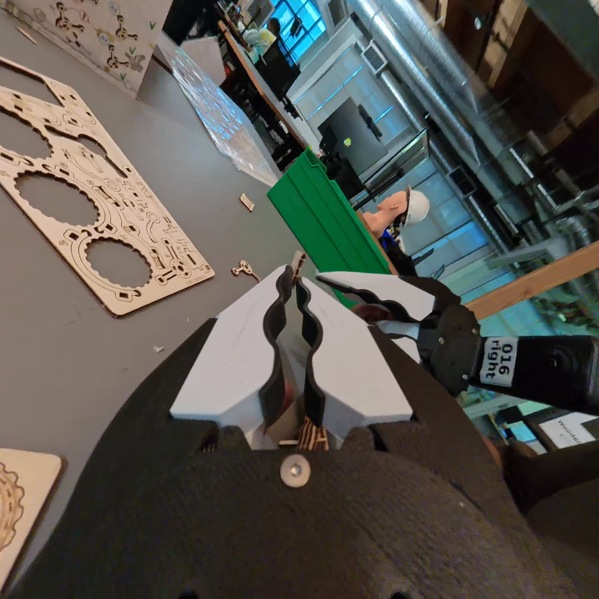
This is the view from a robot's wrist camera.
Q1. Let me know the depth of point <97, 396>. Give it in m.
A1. ~0.103 m

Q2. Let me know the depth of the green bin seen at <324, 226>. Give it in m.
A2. ~0.435 m

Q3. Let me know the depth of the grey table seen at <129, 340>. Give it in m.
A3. ~0.125 m

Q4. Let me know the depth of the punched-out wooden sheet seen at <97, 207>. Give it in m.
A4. ~0.148 m

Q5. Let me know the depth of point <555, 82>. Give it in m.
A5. ~2.870 m

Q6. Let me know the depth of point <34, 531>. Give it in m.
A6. ~0.075 m

